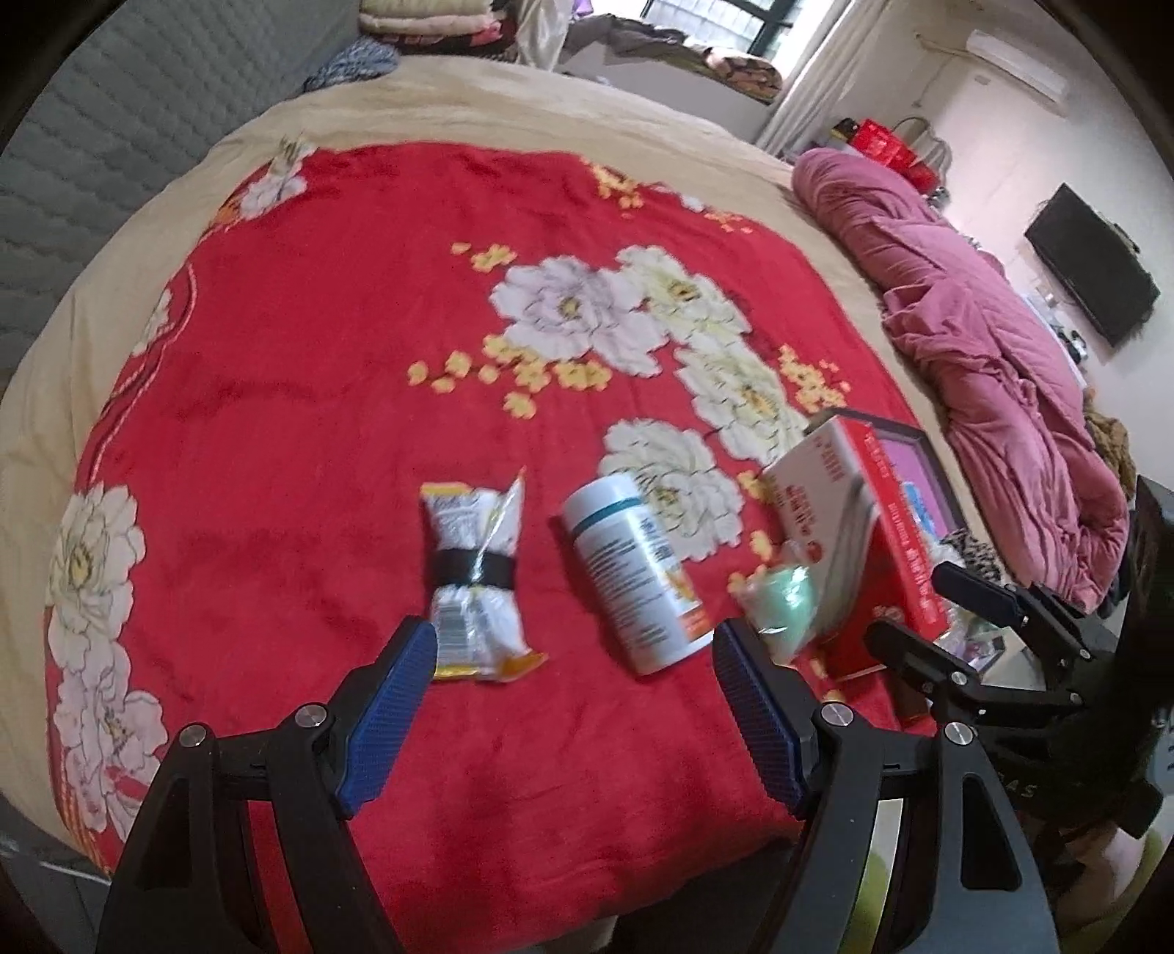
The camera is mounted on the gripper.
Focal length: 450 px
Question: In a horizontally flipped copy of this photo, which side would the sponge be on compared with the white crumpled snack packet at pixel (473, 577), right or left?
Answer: left

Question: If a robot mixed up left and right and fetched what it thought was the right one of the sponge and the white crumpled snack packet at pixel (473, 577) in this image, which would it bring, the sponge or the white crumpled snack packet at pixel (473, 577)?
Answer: the white crumpled snack packet

